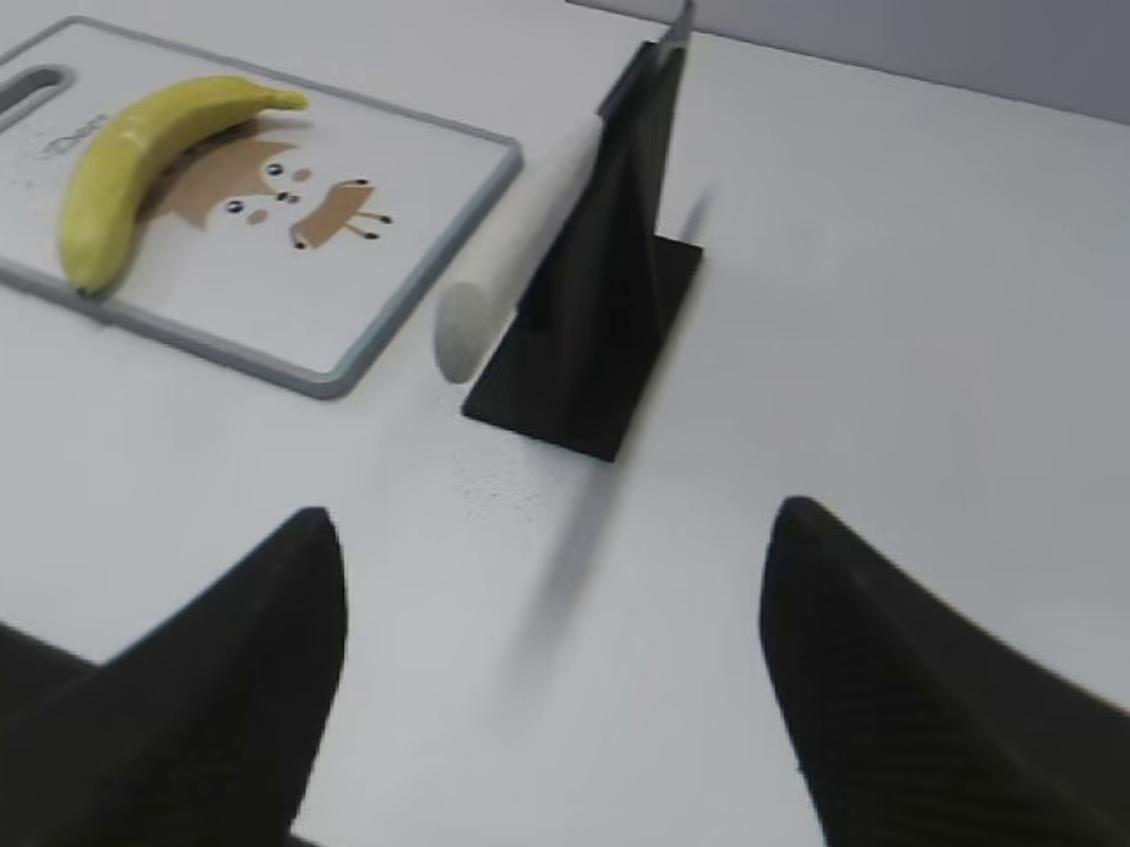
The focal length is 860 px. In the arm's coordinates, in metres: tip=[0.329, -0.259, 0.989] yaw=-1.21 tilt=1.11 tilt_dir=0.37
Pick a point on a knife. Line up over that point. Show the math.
Knife: at (521, 239)
Going straight down, the gripper lands: below the picture
Error right in the picture ≈ -0.011 m
Error up in the picture ≈ 0.162 m
Picture right, in the arm's axes = (cos(yaw), sin(yaw)) = (cos(-1.21), sin(-1.21)) = (0.353, -0.936)
Picture up, in the arm's axes = (-sin(yaw), cos(yaw)) = (0.936, 0.353)
Move = error right × picture right + error up × picture up = -0.011 × (0.353, -0.936) + 0.162 × (0.936, 0.353) = (0.148, 0.067) m
Goal = tip + move = (0.329, -0.259) + (0.148, 0.067) = (0.477, -0.192) m
Distance to move = √(0.148² + 0.067²) = 0.162 m
Lined up already (within 0.02 m)? 0.162 ≥ 0.02, so no
